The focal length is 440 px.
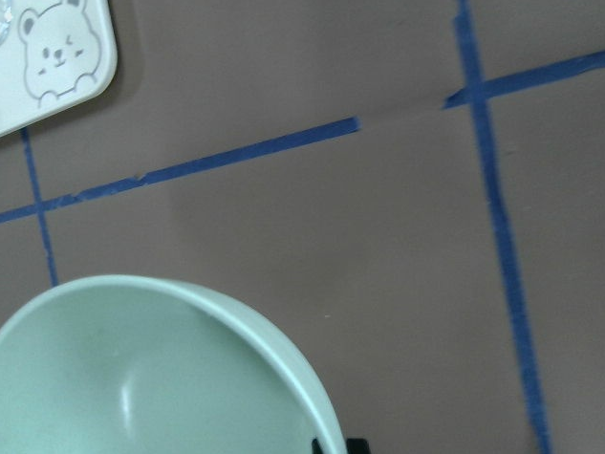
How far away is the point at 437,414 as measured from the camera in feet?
0.933

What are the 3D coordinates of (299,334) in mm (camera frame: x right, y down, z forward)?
(-2, 78, 321)

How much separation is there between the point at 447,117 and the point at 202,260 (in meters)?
0.209

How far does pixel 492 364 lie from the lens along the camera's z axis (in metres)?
0.267

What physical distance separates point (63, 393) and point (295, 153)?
7.74 inches

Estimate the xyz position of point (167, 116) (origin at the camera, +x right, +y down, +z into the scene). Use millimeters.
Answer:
(-107, -88, 350)

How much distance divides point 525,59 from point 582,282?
127 mm

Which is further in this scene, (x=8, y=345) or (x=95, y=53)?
(x=95, y=53)

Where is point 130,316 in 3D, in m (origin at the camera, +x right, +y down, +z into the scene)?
(-0.072, 0.038, 0.186)

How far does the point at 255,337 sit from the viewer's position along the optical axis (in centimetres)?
17.1

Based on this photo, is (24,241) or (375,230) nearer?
(375,230)

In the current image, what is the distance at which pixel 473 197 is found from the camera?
0.262m

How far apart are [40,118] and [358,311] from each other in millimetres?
335

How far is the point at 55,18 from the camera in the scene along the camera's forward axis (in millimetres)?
388

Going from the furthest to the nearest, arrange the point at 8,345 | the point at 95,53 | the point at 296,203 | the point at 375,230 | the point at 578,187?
1. the point at 95,53
2. the point at 296,203
3. the point at 375,230
4. the point at 578,187
5. the point at 8,345

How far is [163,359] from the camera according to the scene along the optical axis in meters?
0.190

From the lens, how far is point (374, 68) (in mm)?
279

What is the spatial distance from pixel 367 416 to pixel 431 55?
23.9 cm

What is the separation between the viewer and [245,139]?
323 millimetres

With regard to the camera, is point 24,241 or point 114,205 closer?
point 114,205

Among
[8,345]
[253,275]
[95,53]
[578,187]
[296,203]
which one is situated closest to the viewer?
[8,345]

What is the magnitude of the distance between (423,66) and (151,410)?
23.6cm

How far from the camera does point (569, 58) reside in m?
0.235
